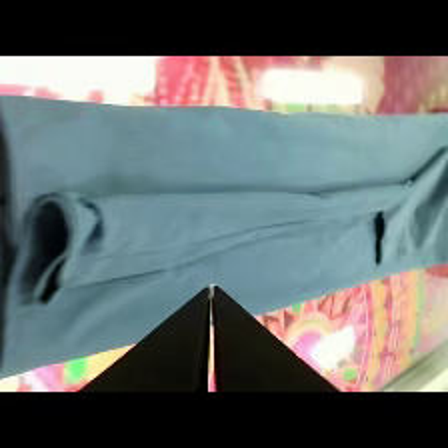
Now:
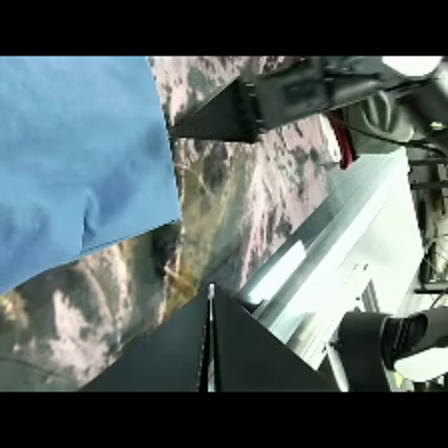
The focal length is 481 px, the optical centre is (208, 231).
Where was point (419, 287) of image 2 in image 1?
out of view
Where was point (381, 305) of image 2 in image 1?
out of view
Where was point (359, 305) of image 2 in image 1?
out of view
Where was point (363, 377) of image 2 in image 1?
out of view
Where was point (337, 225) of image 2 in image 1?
out of view
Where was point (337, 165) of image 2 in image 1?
out of view
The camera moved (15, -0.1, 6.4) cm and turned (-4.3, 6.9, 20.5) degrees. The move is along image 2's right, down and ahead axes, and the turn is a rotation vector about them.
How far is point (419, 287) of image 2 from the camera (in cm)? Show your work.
Match in image 1: out of view, so can't triangulate
Estimated depth ~ 327.1 cm
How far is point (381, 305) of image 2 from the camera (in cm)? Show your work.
Match in image 1: out of view, so can't triangulate
Estimated depth ~ 97.6 cm
